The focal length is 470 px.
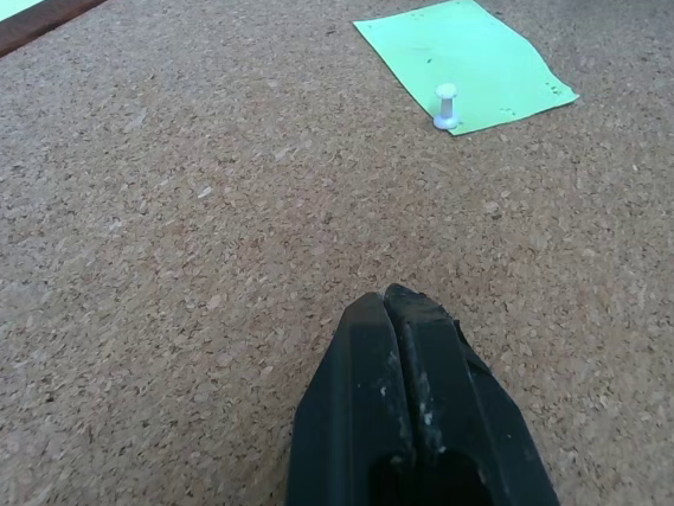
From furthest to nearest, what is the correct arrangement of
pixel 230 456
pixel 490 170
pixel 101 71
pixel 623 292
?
1. pixel 101 71
2. pixel 490 170
3. pixel 623 292
4. pixel 230 456

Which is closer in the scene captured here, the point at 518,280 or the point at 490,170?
the point at 518,280

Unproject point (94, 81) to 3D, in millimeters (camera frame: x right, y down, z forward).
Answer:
(-85, -60, 165)

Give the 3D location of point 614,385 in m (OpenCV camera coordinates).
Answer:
(0.058, 0.028, 0.094)

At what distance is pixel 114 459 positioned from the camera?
3.46 inches

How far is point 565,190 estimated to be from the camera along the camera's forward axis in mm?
129

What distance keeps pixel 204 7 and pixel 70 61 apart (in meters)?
0.058

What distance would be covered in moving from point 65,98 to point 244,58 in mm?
62

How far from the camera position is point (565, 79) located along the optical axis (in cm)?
16.2

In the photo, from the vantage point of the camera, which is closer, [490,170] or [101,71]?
[490,170]

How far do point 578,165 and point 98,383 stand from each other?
13.8 cm

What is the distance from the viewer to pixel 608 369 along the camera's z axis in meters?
0.096

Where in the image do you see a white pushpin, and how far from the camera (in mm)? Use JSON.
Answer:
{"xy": [447, 106], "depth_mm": 138}

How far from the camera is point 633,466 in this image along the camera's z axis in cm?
8.4

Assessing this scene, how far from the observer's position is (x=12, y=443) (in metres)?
0.090

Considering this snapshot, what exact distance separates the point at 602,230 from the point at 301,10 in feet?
0.485

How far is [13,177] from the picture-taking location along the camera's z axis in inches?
5.35

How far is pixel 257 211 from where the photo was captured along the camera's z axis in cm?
12.6
